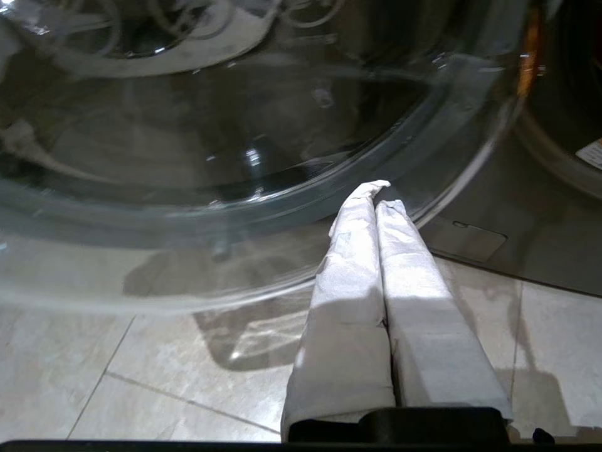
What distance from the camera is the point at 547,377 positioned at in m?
0.678

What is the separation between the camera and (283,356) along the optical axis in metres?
0.726

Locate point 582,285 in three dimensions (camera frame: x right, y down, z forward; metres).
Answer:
(0.539, 0.115, 0.731)

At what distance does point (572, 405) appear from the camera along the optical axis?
0.651m

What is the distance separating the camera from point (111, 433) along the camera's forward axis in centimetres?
68.5

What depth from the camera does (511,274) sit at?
2.503 feet

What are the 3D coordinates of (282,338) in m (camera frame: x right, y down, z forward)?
(-0.032, 0.204, 0.742)

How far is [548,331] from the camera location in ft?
2.351

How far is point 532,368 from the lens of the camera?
0.688 metres

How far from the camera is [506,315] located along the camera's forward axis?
737mm

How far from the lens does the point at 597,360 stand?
0.684 metres

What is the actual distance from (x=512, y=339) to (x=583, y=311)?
15.8cm

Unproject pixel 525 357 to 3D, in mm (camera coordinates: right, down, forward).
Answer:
(406, 239, 699)
